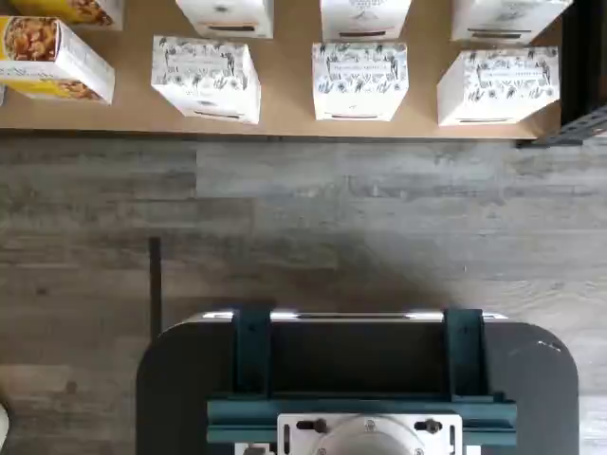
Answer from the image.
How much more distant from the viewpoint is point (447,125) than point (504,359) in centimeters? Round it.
28 cm.

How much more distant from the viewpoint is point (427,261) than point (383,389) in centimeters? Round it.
34 cm.

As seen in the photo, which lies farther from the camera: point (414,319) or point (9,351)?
Point (9,351).

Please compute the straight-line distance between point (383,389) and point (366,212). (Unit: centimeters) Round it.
41 cm.

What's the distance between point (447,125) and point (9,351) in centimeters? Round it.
84 cm.

